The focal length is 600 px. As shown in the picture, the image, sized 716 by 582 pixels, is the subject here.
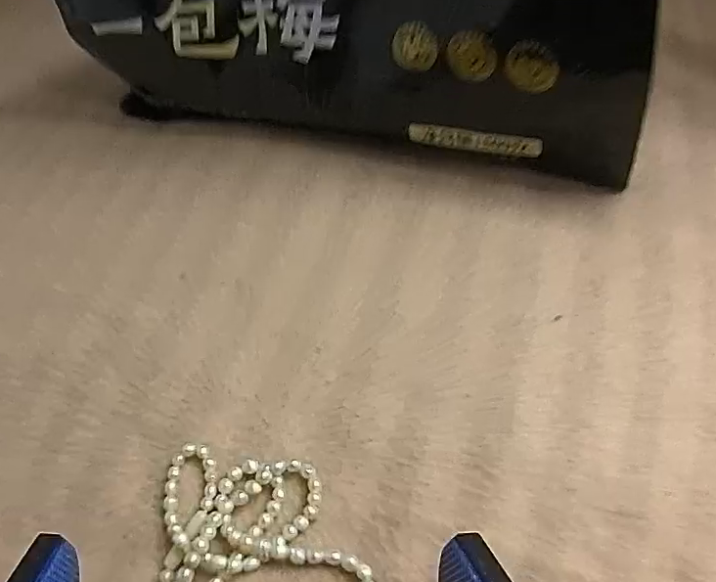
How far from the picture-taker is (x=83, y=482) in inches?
6.21

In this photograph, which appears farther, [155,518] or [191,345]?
[191,345]

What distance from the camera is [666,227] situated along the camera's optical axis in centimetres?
18.8

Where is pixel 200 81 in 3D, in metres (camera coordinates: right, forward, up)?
(-0.061, 0.229, 0.087)

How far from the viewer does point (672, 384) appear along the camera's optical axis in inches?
6.08

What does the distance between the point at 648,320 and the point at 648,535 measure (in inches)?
2.55

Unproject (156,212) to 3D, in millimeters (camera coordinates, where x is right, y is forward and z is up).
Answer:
(-76, 222, 31)

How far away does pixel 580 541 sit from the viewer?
0.133 m

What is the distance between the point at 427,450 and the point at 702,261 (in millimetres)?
114

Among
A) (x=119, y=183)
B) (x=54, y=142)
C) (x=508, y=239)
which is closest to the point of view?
(x=508, y=239)

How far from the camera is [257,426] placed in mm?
163

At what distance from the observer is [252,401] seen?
0.168 metres

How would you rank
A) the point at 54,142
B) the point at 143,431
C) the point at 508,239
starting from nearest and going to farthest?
the point at 143,431 → the point at 508,239 → the point at 54,142

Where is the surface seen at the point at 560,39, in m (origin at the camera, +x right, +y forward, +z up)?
(0.062, 0.163, 0.076)

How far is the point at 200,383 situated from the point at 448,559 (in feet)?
0.308

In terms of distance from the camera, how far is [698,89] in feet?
0.763

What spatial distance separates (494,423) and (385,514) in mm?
38

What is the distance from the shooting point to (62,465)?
16.2cm

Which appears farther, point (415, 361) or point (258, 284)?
point (258, 284)

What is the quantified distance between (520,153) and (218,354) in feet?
0.397

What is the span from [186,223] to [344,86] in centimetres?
7.6

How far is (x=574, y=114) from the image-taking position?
0.177 meters

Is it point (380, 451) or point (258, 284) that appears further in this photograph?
point (258, 284)
